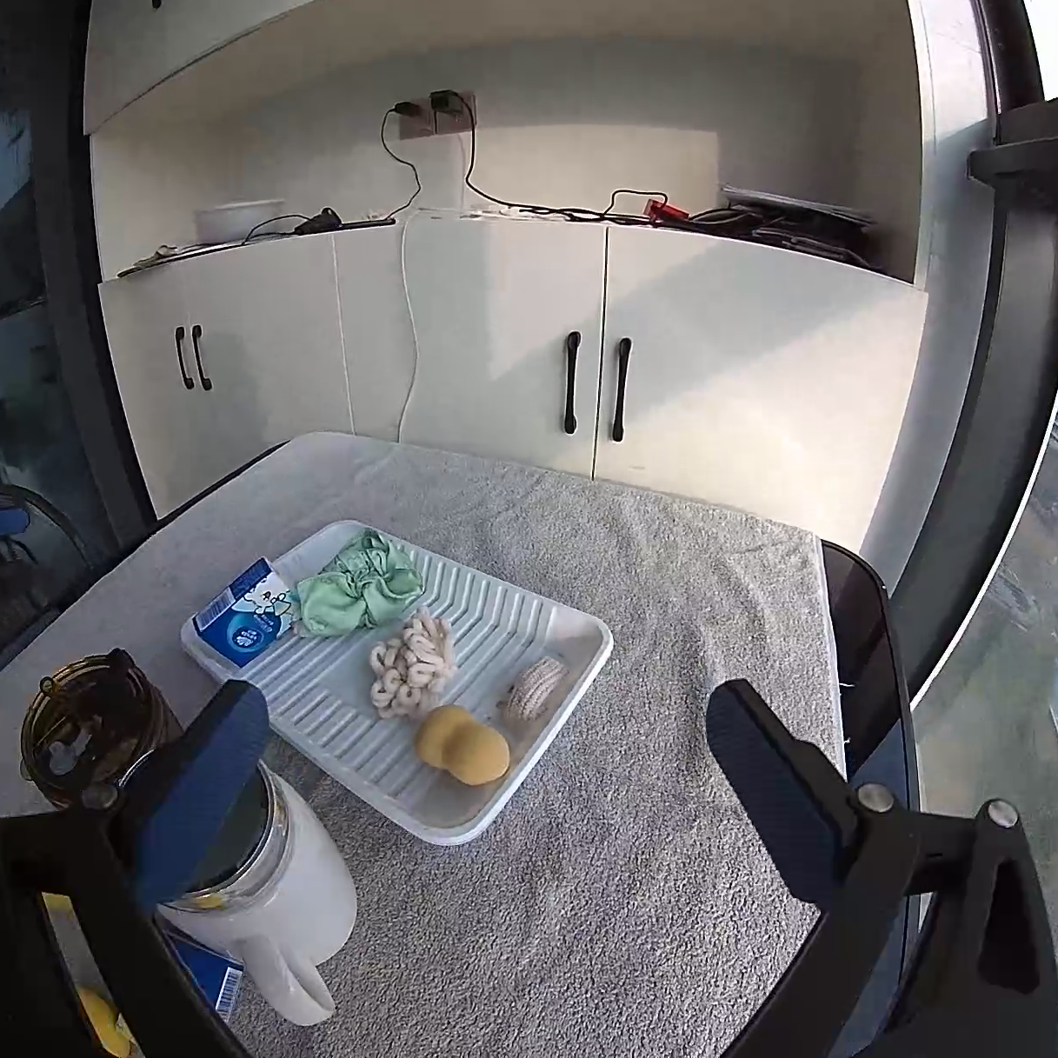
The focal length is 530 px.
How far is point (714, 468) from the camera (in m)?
0.614
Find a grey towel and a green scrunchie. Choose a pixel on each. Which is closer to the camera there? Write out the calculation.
Grey towel: at (621, 914), depth ≈ 21.9 cm
Green scrunchie: at (369, 585), depth ≈ 39.2 cm
Depths: 21.9 < 39.2
Answer: grey towel
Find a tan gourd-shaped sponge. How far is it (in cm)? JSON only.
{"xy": [451, 741], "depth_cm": 27.8}
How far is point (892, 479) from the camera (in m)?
0.510
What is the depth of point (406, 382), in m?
0.734
